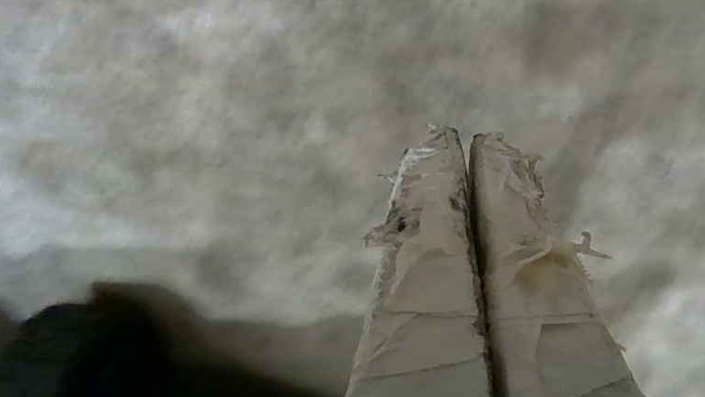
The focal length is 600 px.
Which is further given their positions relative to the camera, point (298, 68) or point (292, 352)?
point (292, 352)

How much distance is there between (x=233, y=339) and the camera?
1.560 feet

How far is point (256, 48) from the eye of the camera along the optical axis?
0.322 metres

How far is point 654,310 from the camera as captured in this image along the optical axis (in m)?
0.365

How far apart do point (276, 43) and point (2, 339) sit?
0.403m

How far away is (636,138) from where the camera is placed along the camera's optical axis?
30.0cm

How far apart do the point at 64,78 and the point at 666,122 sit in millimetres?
339

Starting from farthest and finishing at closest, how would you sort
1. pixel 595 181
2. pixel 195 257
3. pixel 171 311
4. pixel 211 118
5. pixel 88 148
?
pixel 171 311 → pixel 195 257 → pixel 88 148 → pixel 211 118 → pixel 595 181

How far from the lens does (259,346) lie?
18.63 inches

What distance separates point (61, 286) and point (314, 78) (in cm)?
28.8

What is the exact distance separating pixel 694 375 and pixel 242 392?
35.7 centimetres

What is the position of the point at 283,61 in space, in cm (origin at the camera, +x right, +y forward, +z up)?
(-3.6, 32.3, 7.3)

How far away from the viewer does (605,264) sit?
1.157 ft

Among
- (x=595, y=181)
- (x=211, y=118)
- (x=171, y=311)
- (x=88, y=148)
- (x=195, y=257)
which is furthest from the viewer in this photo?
(x=171, y=311)

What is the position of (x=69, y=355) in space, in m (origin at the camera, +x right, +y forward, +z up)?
(-0.197, 0.437, -0.110)

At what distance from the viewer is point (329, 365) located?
46.9cm

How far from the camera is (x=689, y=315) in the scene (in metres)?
0.360

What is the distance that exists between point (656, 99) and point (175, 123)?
27.0cm

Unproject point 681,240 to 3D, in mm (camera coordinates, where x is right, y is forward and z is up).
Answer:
(193, 330, -25)

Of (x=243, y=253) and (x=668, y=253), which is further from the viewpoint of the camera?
(x=243, y=253)

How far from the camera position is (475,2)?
0.920 feet

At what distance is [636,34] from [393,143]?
0.140m

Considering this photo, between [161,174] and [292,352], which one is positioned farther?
[292,352]
